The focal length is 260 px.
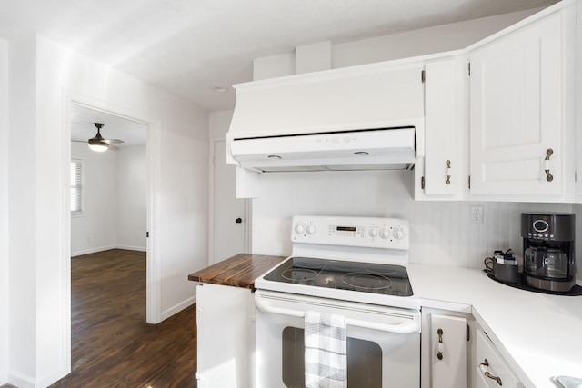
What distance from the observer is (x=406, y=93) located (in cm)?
142

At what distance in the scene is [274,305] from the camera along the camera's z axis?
4.36 feet

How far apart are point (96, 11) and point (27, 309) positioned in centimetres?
200

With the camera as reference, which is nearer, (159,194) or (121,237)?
(159,194)

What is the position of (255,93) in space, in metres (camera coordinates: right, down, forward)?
(-0.24, -0.68, 1.73)

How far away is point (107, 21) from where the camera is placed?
5.30ft

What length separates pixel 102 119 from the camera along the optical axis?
3.71 metres

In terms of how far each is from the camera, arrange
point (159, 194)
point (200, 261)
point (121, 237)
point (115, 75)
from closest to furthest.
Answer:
point (115, 75)
point (159, 194)
point (200, 261)
point (121, 237)

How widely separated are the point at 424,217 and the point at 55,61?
278 centimetres

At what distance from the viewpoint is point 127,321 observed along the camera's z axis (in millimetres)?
2727

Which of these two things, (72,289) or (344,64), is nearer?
(344,64)

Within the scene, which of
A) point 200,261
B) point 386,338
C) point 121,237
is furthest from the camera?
point 121,237

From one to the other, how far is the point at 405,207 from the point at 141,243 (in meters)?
6.11

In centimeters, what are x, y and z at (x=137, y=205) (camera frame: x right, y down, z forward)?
(-359, 28, 602)

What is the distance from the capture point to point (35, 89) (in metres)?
1.72

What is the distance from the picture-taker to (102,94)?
85.0 inches

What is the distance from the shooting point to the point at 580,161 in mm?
1006

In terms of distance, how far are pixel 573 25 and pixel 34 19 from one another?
9.21ft

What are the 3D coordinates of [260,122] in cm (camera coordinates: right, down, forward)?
(-19, -46, 165)

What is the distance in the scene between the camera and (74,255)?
212 inches

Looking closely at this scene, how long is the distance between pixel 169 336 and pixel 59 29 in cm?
258

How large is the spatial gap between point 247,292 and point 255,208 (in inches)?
31.1

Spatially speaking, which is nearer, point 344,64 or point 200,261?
point 344,64
